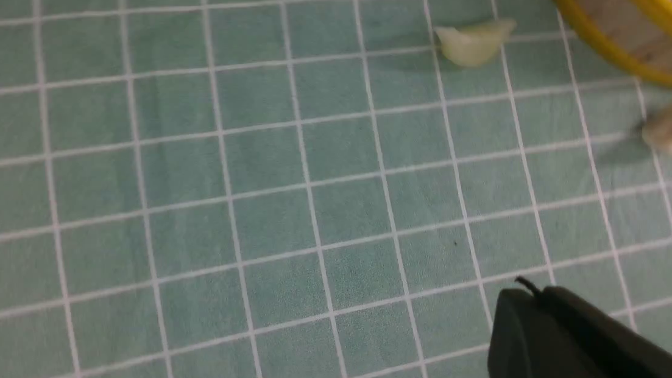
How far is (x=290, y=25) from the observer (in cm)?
35.3

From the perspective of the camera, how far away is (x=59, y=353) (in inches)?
11.84

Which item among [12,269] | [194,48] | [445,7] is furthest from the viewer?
[445,7]

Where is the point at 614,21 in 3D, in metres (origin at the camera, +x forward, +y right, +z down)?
(0.367, 0.181, -0.110)

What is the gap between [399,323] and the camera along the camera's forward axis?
0.338 m

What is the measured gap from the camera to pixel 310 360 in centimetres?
32.5

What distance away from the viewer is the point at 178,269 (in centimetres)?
31.8

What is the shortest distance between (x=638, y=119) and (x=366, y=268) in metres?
0.221

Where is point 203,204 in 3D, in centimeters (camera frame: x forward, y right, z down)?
(32.6, -7.9, 0.9)

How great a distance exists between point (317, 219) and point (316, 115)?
0.216 feet

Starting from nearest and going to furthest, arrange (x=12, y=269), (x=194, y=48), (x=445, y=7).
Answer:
(x=12, y=269) → (x=194, y=48) → (x=445, y=7)

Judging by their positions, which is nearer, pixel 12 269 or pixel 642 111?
pixel 12 269

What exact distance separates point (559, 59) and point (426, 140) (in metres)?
0.116

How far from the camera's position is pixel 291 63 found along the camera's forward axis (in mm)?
350

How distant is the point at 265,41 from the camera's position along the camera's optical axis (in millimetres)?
348

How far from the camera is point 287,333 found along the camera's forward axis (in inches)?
12.77

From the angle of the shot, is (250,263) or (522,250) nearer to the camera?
(250,263)

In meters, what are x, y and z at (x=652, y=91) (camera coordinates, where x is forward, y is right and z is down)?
(0.398, 0.223, -0.069)

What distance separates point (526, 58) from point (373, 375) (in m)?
0.235

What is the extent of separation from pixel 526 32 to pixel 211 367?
11.87 inches

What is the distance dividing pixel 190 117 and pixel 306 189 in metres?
0.082

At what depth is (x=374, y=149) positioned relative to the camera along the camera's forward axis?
351mm
